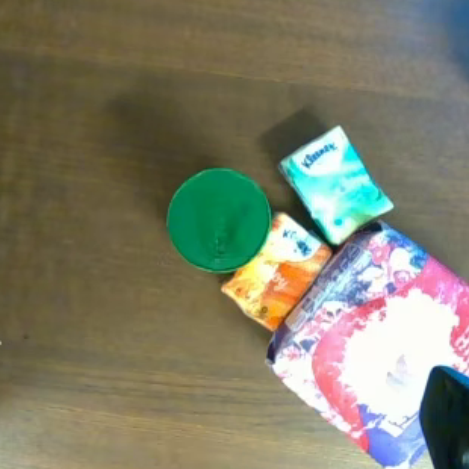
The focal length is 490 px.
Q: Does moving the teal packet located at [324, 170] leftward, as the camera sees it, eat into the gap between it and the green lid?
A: Yes
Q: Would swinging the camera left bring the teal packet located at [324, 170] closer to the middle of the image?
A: No
